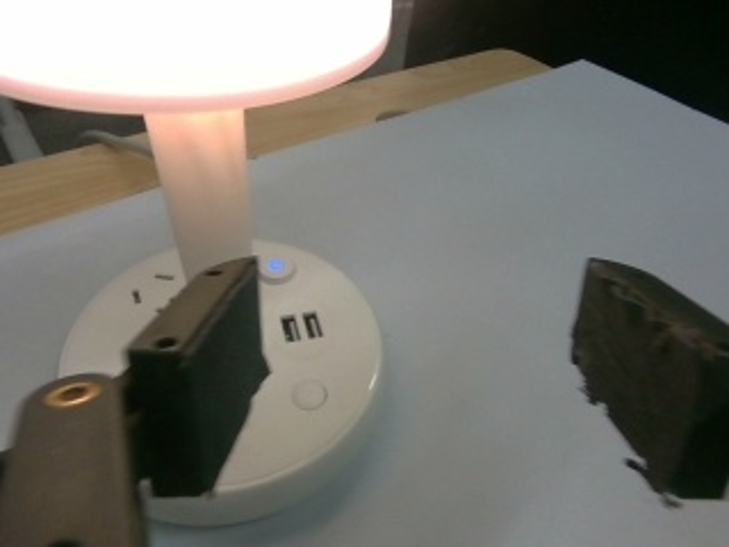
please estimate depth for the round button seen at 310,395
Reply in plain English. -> 6.8 inches from the camera.
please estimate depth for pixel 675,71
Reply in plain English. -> 22.7 inches from the camera.
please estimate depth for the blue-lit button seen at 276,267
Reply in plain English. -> 8.3 inches from the camera.
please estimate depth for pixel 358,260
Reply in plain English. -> 10.4 inches from the camera.
